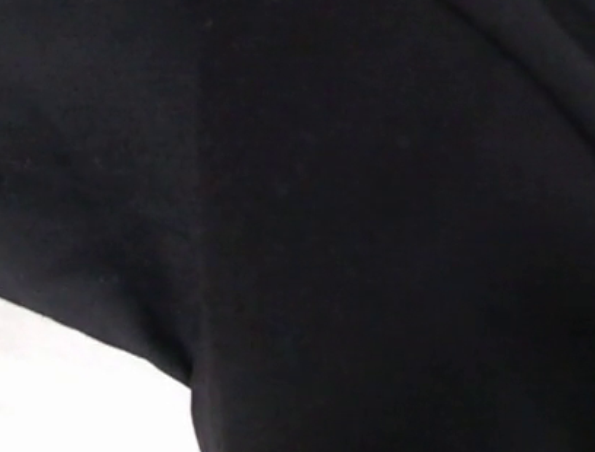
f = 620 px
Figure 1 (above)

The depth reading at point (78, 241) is 23.9 centimeters.
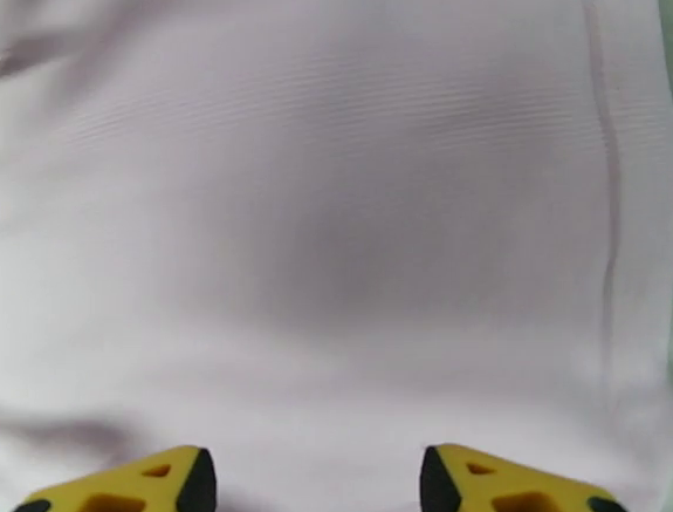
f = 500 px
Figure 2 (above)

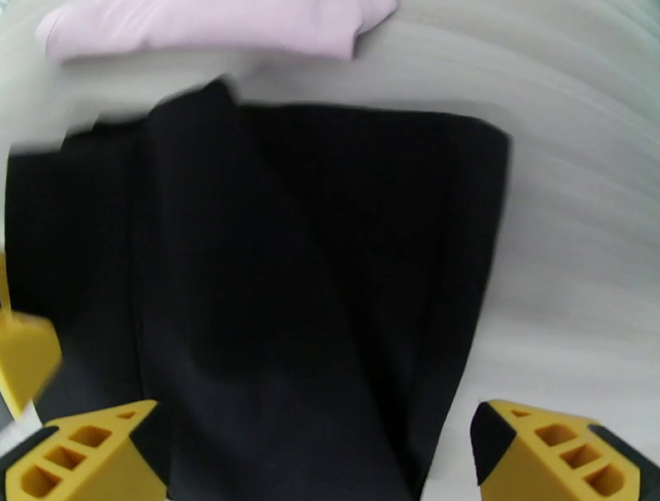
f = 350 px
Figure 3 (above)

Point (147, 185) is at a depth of 15.0 centimeters.
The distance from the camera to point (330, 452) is 14.2 centimeters.
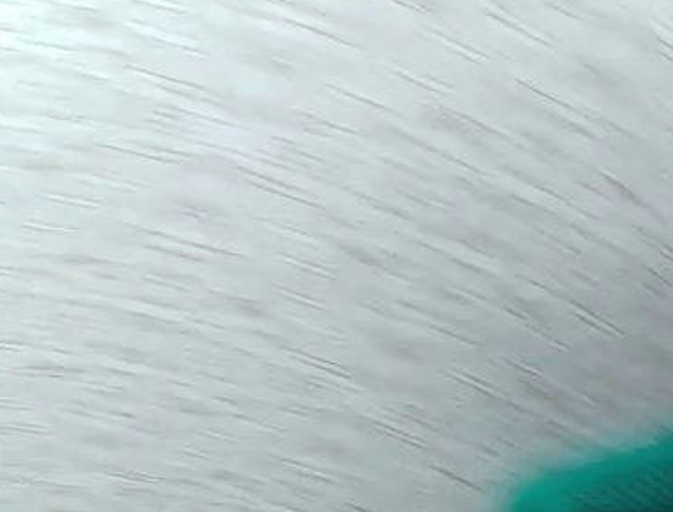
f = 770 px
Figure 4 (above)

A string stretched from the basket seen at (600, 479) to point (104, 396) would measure 37.3 centimeters.
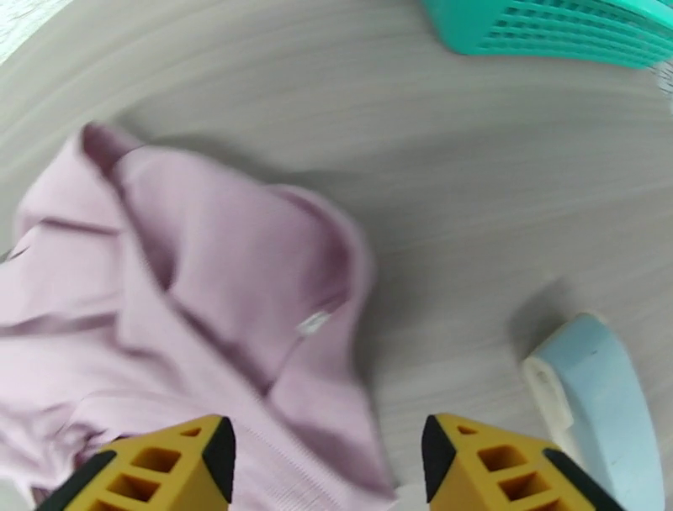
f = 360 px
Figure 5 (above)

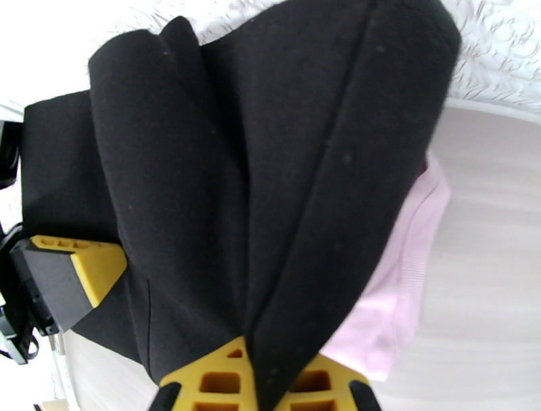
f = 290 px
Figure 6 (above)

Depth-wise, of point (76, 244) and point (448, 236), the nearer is point (76, 244).
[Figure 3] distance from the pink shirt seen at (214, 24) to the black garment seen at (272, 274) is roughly 13.2 centimeters
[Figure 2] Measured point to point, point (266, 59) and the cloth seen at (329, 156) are 2.7 centimeters apart.
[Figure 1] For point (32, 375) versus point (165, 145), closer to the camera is point (165, 145).
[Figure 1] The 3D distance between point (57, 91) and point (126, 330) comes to 10.2 centimeters.
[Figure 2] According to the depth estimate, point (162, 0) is 10.1 centimeters from the camera.
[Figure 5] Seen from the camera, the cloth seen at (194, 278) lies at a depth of 16.9 centimeters.
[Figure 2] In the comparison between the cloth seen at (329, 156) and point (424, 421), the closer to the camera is the cloth seen at (329, 156).
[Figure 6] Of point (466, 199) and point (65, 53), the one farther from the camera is point (65, 53).
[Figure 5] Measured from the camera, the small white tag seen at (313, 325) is 16.4 centimeters away.
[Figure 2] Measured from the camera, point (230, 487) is 14.1 centimeters away.
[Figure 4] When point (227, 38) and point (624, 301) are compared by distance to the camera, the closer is point (227, 38).
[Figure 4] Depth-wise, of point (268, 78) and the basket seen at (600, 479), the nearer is point (268, 78).
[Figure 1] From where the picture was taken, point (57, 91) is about 22.6 centimeters away.
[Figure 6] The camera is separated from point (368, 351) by 18.6 centimeters.
